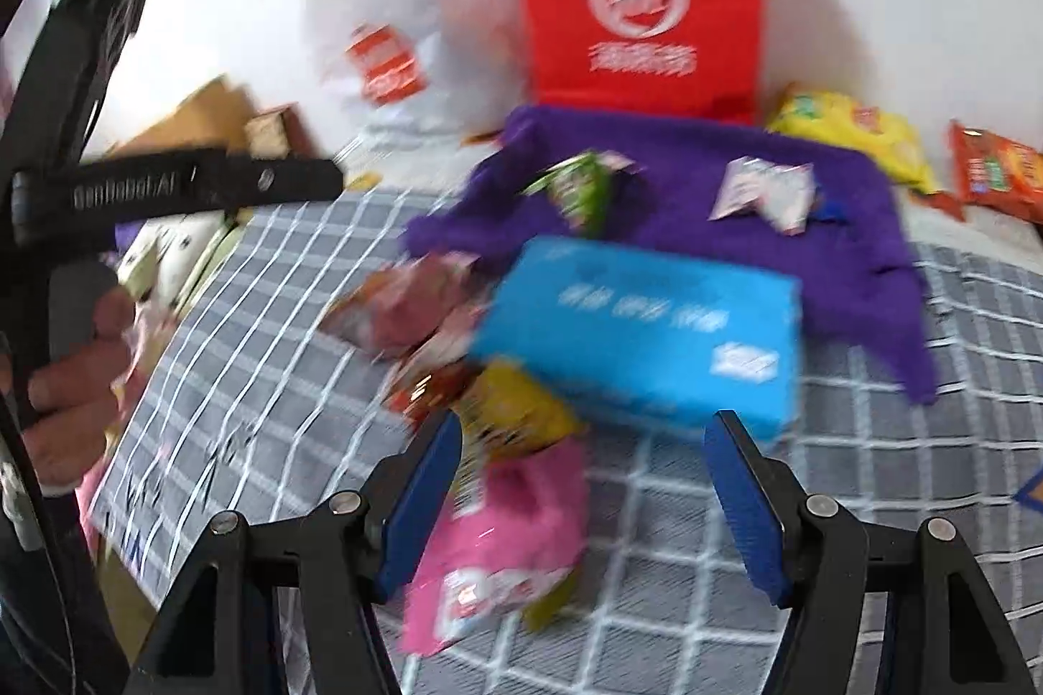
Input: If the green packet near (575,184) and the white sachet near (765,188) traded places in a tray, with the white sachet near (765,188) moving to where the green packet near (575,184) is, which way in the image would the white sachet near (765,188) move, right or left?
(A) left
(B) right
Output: (A)
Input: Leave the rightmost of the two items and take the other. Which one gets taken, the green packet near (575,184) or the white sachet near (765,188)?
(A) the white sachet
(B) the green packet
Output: (B)
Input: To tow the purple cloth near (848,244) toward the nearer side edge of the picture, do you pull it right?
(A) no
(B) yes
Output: (B)
